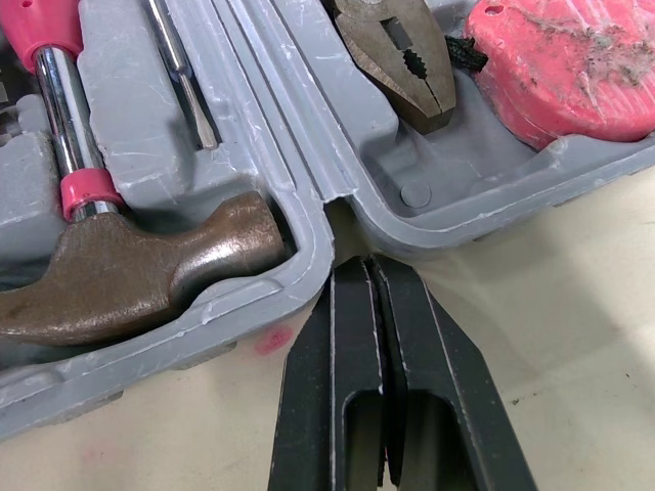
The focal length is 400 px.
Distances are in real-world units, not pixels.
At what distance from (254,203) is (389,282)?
0.113 ft

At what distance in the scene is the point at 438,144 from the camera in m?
0.10

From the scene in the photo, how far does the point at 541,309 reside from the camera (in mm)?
98

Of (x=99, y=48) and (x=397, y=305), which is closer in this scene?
(x=397, y=305)

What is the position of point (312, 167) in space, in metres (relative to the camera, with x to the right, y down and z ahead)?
(-0.004, -0.019, 0.094)

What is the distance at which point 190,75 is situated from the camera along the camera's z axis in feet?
0.36

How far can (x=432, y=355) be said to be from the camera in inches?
2.51

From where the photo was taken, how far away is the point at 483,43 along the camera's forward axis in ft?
0.35

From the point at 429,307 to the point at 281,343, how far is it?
0.119 feet

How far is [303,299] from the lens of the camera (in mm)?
81

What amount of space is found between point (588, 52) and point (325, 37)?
0.227 feet

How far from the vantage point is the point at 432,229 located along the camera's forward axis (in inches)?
3.48

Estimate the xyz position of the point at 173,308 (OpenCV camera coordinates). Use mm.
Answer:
(-32, 13, 82)

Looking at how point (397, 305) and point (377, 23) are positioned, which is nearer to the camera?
point (397, 305)

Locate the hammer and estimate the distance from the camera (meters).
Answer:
(133, 271), 0.083 meters

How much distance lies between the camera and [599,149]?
96 millimetres

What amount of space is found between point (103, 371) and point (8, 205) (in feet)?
0.15
